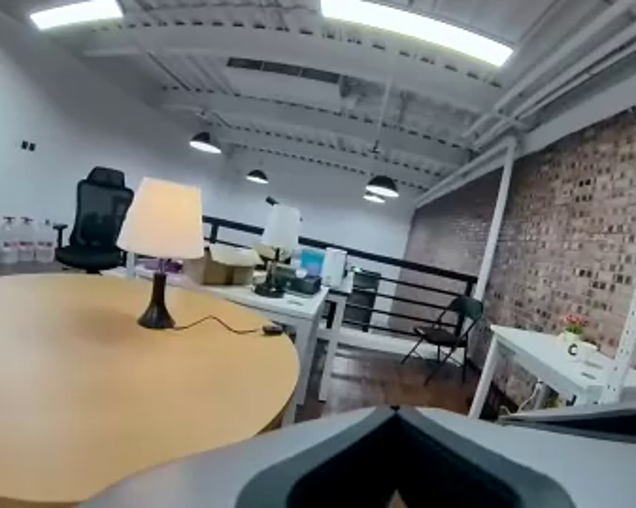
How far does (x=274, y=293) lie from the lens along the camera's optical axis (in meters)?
1.224

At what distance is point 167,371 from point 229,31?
343.2 cm

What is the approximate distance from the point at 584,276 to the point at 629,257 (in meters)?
0.373

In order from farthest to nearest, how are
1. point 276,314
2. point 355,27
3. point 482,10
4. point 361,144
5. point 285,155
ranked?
point 285,155 > point 361,144 > point 355,27 > point 482,10 > point 276,314

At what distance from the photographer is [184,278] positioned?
4.039 feet

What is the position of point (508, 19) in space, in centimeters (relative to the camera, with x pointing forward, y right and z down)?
(147.3, 130.1, -181.7)

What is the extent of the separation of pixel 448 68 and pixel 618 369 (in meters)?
2.984

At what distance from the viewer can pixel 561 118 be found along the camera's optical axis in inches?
70.42

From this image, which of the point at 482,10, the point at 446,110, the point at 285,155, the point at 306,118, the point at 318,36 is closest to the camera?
the point at 482,10

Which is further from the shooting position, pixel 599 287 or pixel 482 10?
pixel 482 10

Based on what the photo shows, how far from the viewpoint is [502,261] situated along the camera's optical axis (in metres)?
2.457

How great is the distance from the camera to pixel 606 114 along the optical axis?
4.108 feet

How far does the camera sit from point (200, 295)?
110.7 cm

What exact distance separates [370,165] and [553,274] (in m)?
4.029

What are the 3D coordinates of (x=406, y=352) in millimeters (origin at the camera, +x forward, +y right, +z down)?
(2853, 926, 1071)

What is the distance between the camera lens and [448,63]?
2.341 m

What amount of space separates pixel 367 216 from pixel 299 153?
176.0cm

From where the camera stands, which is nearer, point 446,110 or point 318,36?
point 318,36

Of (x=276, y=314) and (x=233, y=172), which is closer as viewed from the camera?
(x=276, y=314)

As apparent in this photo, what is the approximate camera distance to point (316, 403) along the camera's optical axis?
175.9 centimetres

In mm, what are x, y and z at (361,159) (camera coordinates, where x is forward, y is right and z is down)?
(5163, 763, -1776)

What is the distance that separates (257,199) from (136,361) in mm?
5356

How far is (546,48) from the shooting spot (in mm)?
1513
